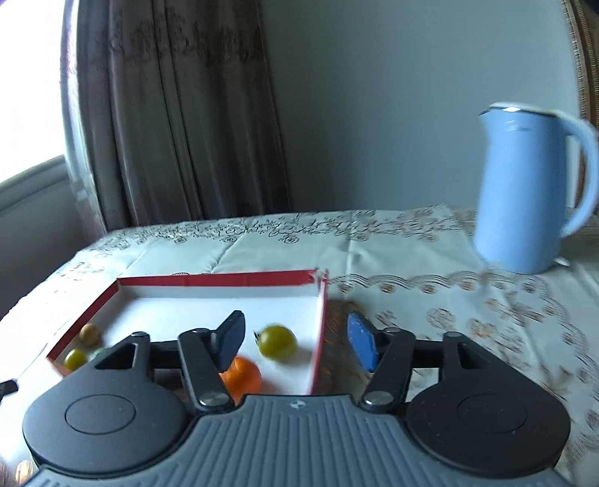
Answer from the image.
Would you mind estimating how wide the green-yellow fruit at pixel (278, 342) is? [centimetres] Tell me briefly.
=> The green-yellow fruit at pixel (278, 342) measures 3.5 cm across.
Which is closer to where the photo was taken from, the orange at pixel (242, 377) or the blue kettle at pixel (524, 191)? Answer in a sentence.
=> Comparing the orange at pixel (242, 377) and the blue kettle at pixel (524, 191), the smaller distance from the camera belongs to the orange.
